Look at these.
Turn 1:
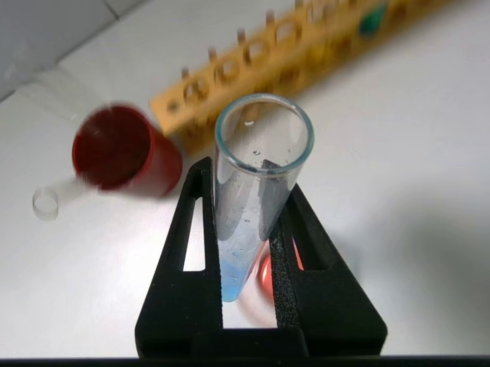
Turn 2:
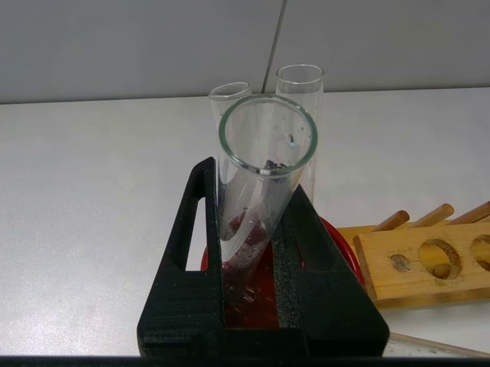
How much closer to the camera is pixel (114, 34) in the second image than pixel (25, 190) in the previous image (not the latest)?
5.4 inches
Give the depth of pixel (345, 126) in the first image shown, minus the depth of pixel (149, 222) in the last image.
2.8 inches
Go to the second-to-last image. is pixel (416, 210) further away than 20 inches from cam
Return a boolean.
false
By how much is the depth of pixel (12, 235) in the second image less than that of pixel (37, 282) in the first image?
5.0 inches
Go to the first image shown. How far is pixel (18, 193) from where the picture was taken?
about 15.6 inches
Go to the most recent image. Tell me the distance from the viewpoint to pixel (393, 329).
about 9.8 inches
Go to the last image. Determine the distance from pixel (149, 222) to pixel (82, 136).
about 4.4 inches
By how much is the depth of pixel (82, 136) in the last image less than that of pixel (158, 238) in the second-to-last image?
2.2 inches
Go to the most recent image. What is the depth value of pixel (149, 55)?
about 11.1 inches
